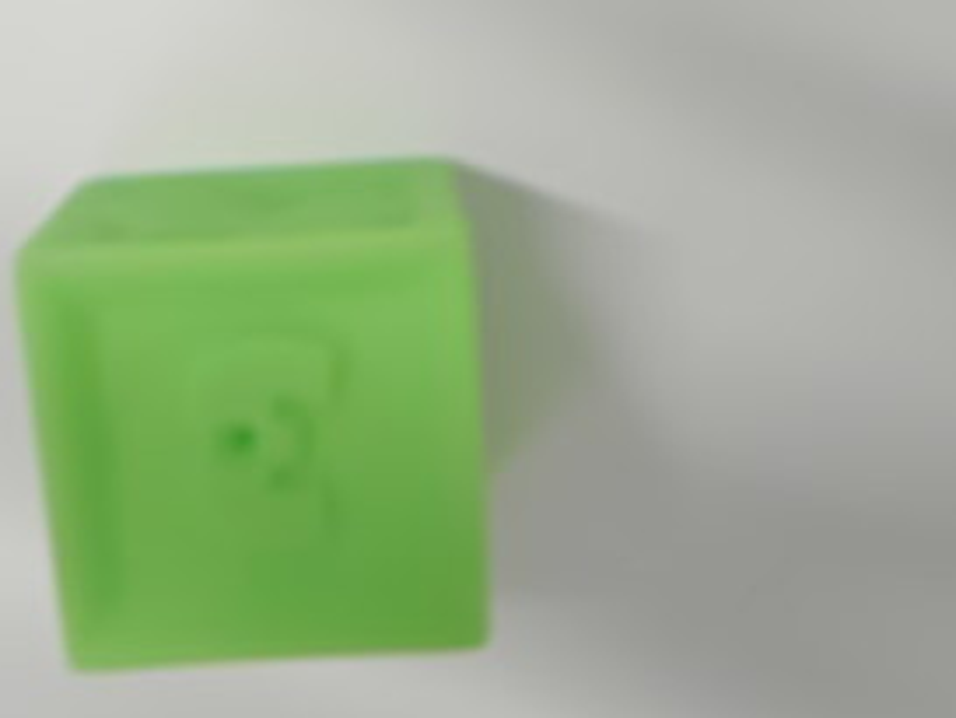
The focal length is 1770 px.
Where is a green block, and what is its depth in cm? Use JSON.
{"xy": [250, 337], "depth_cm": 20.6}
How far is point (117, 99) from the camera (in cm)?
24.9
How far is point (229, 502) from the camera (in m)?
0.21
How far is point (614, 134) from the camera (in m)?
0.25
